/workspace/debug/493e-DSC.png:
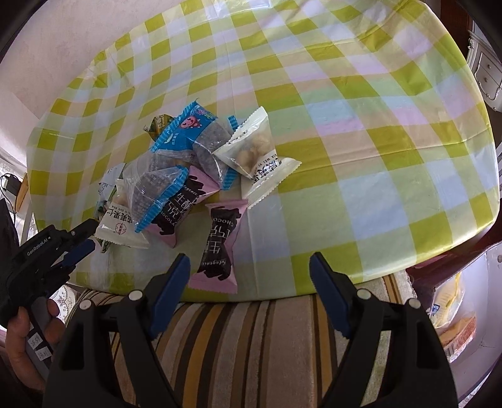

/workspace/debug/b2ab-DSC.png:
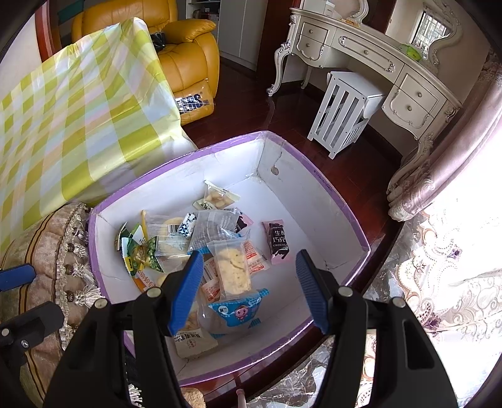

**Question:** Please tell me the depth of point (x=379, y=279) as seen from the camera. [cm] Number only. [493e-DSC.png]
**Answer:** 12.9

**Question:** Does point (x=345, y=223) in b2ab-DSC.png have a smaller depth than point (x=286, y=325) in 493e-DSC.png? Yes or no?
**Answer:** no

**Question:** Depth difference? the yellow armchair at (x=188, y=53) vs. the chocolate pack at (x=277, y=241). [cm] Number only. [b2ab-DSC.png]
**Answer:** 46.2

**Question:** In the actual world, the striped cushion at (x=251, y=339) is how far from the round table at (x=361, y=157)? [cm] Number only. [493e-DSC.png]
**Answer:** 18.5

